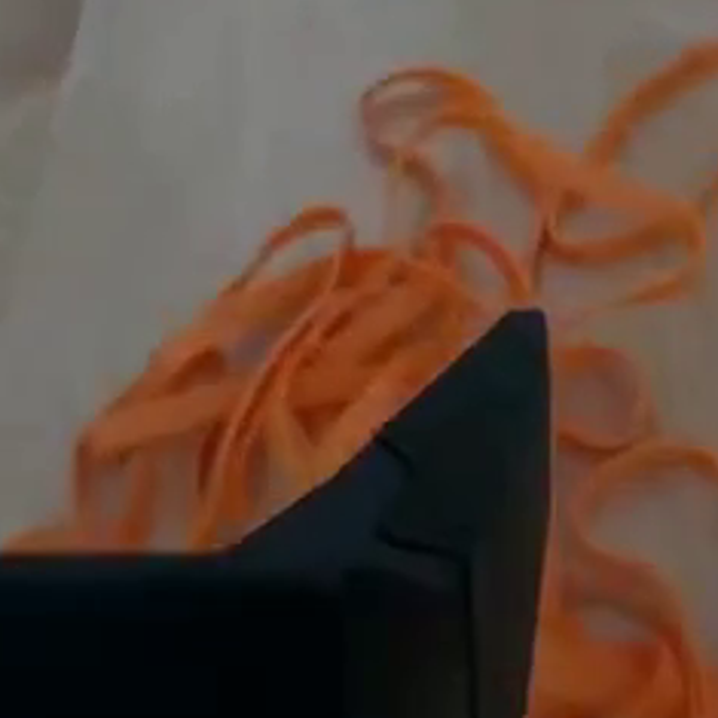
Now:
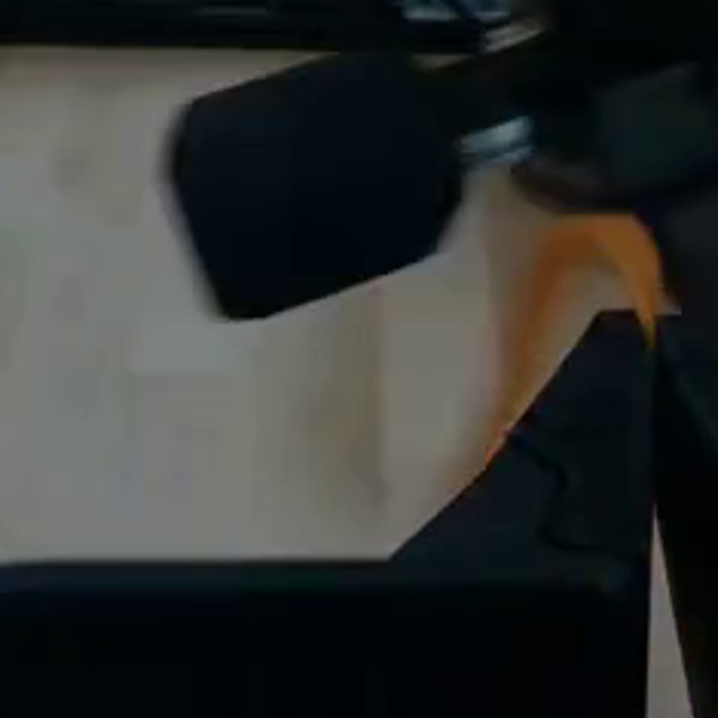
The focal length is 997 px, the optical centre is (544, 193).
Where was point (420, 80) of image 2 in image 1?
moved
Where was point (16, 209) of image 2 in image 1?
out of view
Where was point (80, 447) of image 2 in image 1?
out of view
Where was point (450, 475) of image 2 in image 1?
out of view
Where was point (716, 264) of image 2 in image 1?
out of view
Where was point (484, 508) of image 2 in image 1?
on the gripper
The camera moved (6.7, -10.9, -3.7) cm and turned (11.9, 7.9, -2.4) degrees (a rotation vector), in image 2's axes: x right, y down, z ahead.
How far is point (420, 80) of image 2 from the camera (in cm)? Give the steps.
Match in image 1: it moved, so can't triangulate
Depth by eye ≈ 14.4 cm
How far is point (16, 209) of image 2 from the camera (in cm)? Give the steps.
Match in image 1: out of view, so can't triangulate
Depth by eye ≈ 38.7 cm
